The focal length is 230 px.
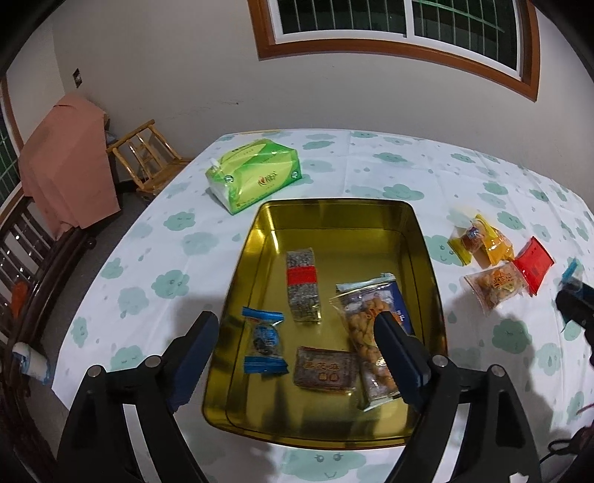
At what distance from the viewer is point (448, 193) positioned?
1.029 feet

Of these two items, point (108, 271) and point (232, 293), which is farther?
point (108, 271)

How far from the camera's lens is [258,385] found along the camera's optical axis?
17.9cm

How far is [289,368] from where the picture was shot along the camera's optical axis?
0.616ft

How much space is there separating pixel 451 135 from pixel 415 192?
997mm

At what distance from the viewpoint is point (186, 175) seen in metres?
0.458

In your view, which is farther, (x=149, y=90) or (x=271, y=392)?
(x=149, y=90)

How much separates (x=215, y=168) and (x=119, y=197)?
2422mm

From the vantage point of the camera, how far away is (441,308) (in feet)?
0.496

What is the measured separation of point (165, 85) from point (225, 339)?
164.9cm

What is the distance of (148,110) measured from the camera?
3.841ft

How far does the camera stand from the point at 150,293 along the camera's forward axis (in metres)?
0.258

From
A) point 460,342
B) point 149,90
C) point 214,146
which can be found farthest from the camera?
point 149,90

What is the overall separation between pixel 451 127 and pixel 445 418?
1.319 metres

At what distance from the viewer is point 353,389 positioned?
5.86 inches

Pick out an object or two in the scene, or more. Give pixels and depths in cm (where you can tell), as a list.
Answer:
- green tissue pack (256, 173): 32.1 cm
- gold tin tray (256, 238): 24.9 cm
- peanut bag (371, 334)
- blue candy (264, 340): 17.9 cm
- clear cracker pack (496, 284)
- wooden chair (149, 158): 123.3 cm

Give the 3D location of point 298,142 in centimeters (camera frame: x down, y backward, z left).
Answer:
(-25.1, -48.1, -0.6)

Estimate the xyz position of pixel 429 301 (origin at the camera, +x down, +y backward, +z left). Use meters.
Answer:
(0.043, -0.176, -0.119)
